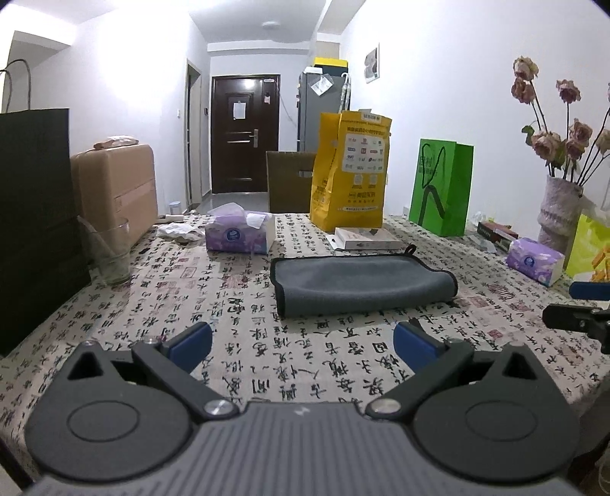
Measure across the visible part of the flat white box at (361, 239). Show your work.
Physical size ≈ 14.9 cm
Edge pixels: (333, 239), (397, 239)
Size in the image = 397 − 333 = 64 px
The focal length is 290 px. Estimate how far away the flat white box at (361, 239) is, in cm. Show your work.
Depth = focal length × physical size / size in the image = 290 × 14.9 / 64 = 67.5 cm
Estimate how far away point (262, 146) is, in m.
4.489
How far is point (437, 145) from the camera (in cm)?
71.0
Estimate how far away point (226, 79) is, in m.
4.047
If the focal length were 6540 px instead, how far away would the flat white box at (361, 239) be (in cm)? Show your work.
Depth = focal length × physical size / size in the image = 6540 × 14.9 / 64 = 1522.6 cm
